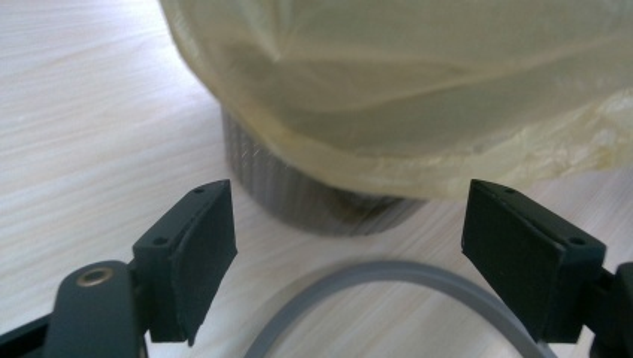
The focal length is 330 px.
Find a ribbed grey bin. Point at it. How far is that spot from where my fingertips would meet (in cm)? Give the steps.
Where the fingertips would meet: pixel (344, 200), depth ~ 11.4 cm
Ribbed grey bin: pixel (326, 211), depth ~ 19.4 cm
Ahead = object depth - fingertip depth = 19.4 - 11.4 = 8.0 cm
Right of the fingertips ~ -0.4 cm
Down from the fingertips ~ 1.2 cm
Straight-line distance = sqrt(ahead**2 + right**2 + down**2) = sqrt(8.0**2 + (-0.4)**2 + 1.2**2) = 8.1 cm
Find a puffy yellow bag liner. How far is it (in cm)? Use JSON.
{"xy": [408, 96], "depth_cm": 11.0}
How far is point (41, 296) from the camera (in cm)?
16.4
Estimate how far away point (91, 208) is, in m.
0.194
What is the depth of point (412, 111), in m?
0.116
